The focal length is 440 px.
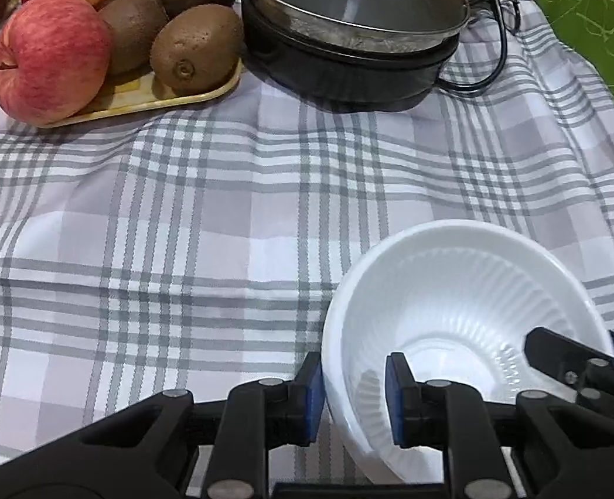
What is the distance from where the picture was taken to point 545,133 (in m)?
0.275

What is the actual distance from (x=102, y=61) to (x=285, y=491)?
0.256 meters

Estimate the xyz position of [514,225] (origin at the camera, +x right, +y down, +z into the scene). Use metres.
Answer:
(0.132, -0.016, 0.257)

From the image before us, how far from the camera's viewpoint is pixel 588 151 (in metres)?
0.304

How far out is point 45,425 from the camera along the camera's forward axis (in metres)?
0.177

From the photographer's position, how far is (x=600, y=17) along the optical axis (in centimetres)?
32.2

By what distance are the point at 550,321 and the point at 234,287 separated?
15.5 centimetres

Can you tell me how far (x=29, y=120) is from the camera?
0.722 feet

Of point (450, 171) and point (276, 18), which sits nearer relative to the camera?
point (276, 18)

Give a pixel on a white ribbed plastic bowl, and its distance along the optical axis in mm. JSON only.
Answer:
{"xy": [466, 306], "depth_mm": 192}

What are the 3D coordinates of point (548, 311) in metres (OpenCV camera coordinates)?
(0.112, 0.029, 0.181)

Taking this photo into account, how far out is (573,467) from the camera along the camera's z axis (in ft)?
0.182

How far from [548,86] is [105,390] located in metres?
0.428

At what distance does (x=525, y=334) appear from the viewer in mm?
185

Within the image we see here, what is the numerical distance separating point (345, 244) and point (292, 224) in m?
0.030

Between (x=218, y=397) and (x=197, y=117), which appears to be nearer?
(x=218, y=397)

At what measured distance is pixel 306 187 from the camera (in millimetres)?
244

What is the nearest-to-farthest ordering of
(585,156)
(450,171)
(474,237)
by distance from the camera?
(474,237), (450,171), (585,156)
